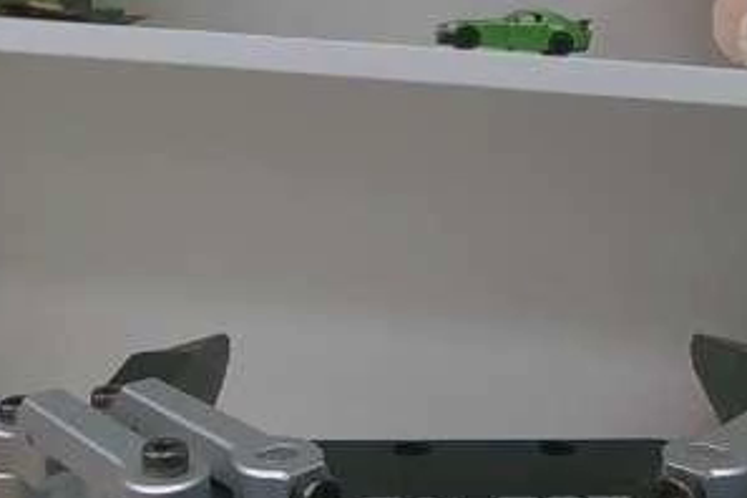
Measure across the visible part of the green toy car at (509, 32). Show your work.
Real span ≈ 8.3 cm
Opposite edges: (436, 32), (592, 32)
Span in the image = 592 - 436 = 156 px
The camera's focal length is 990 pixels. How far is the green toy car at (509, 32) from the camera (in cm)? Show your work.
Depth = focal length × real span / span in the image = 990 × 8.3 / 156 = 52.7 cm
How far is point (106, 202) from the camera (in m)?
0.788
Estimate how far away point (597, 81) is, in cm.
49.6
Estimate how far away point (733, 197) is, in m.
0.724
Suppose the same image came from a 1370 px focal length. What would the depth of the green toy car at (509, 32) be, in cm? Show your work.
Depth = focal length × real span / span in the image = 1370 × 8.3 / 156 = 72.9 cm
